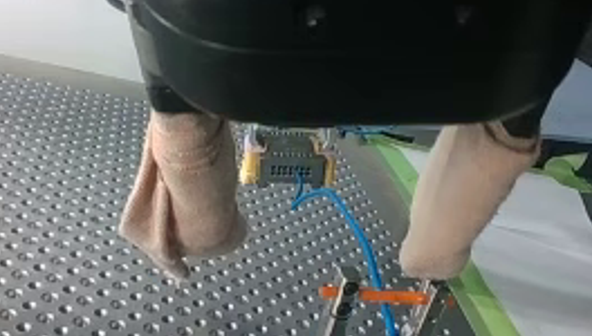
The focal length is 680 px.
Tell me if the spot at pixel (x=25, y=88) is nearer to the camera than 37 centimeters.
No
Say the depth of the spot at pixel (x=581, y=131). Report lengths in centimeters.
96.6 centimeters
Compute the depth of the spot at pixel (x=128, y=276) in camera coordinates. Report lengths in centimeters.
45.7 centimeters
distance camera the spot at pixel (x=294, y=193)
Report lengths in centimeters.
64.5 centimeters
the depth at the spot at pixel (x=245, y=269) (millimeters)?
506 millimeters
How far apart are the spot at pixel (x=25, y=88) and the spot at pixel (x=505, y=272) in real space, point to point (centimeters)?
50.3 centimeters
